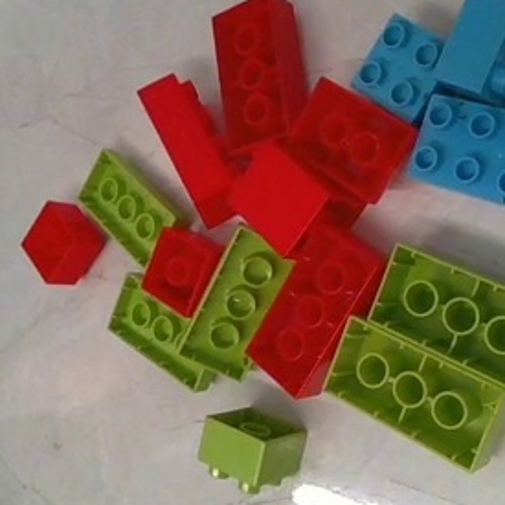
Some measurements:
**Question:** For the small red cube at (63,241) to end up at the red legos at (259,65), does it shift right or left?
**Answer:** right

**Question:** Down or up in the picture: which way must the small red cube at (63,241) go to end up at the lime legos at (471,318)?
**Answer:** down

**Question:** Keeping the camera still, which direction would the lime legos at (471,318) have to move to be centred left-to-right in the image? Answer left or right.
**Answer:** left

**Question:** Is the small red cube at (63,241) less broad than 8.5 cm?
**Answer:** Yes

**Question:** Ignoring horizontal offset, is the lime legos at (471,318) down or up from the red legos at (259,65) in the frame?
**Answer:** down

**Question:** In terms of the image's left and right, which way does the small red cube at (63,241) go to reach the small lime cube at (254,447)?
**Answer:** right

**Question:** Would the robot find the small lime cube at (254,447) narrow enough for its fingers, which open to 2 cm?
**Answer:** No

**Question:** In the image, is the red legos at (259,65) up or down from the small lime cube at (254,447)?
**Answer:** up

